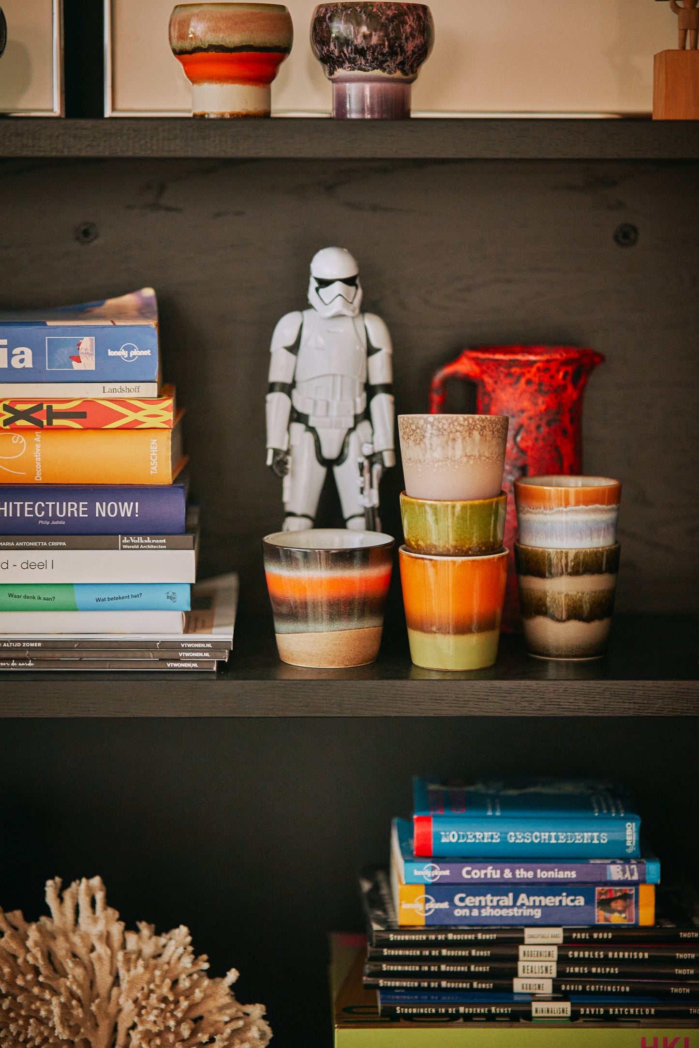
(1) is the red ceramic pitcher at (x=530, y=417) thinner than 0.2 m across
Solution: Yep.
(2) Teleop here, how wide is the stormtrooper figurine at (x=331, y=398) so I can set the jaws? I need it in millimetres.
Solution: 99 mm.
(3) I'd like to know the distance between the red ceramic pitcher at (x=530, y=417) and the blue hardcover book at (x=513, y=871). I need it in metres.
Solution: 0.351 m.
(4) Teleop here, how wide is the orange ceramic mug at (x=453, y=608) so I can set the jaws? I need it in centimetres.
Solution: 8.2 cm.
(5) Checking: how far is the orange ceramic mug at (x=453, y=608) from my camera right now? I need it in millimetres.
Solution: 1136 mm.
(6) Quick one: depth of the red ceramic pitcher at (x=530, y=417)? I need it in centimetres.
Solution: 123.1 cm.
